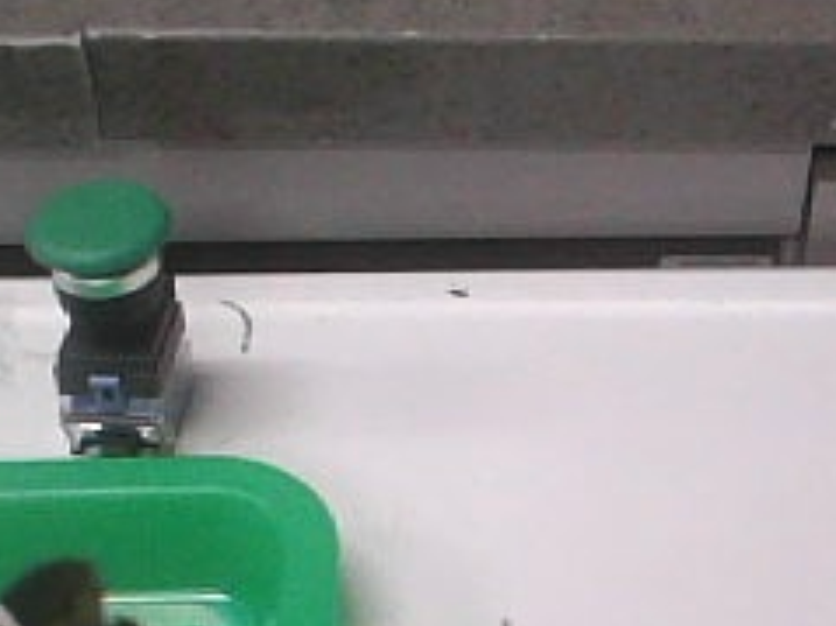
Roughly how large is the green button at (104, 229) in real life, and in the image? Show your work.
Real size ~ 3.7 cm
Endpoints: (29, 229), (169, 229)
Apparent size = 169 - 29 = 140 px
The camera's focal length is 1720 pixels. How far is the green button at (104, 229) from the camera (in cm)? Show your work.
Distance = focal length * real size / apparent size = 1720 * 3.7 / 140 = 45.5 cm
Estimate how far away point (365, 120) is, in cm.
53.5
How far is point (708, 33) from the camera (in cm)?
52.8
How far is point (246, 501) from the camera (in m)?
0.45
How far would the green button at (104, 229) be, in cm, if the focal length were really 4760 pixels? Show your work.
Distance = focal length * real size / apparent size = 4760 * 3.7 / 140 = 125.8 cm
